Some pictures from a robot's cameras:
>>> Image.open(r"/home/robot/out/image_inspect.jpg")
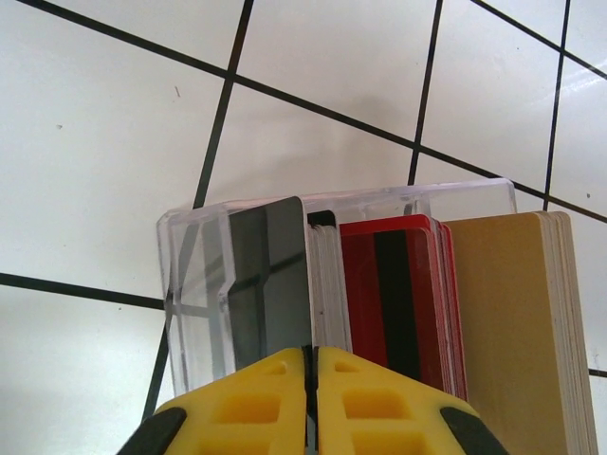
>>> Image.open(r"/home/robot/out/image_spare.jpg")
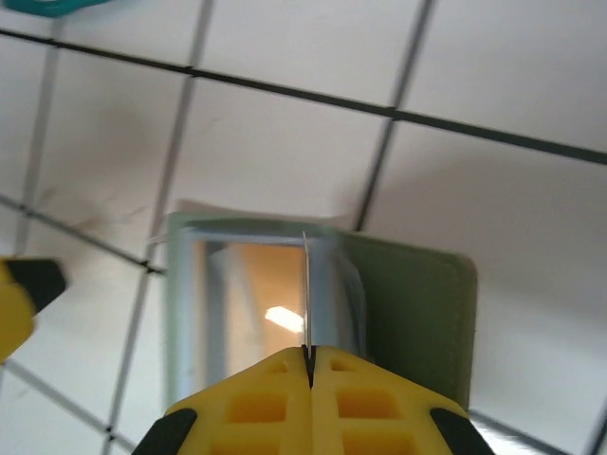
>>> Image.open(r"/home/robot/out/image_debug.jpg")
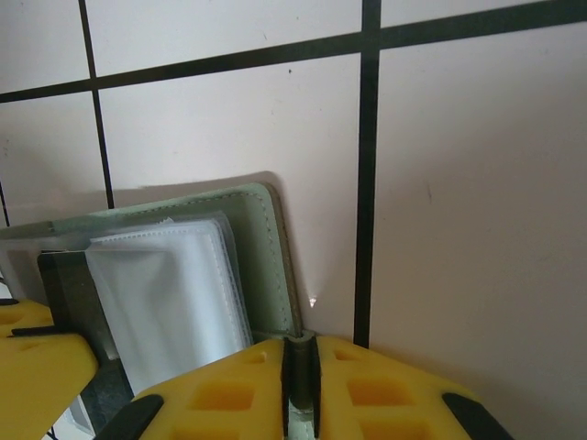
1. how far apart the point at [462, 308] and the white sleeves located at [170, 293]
7.5 cm.
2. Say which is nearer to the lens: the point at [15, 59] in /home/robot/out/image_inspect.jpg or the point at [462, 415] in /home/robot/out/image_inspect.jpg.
The point at [462, 415] in /home/robot/out/image_inspect.jpg.
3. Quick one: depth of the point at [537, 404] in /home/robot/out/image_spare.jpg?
13.1 cm.
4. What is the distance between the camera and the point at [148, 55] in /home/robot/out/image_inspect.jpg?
15.0 cm.
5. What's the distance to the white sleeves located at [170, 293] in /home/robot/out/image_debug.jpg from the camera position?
10.2 cm.
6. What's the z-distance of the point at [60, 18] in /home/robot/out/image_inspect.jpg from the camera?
13.9 cm.
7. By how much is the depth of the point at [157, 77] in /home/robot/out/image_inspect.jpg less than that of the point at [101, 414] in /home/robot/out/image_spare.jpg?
6.1 cm.
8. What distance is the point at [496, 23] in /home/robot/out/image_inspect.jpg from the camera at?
22.2 cm.
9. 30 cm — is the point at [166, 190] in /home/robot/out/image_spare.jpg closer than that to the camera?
Yes.
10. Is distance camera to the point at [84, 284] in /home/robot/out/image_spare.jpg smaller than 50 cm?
Yes.
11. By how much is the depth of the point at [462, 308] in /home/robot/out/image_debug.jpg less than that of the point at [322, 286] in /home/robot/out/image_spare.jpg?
6.1 cm.
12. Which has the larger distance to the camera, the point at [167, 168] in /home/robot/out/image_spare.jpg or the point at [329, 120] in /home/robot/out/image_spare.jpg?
The point at [167, 168] in /home/robot/out/image_spare.jpg.
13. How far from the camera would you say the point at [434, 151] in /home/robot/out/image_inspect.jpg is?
19.9 cm.
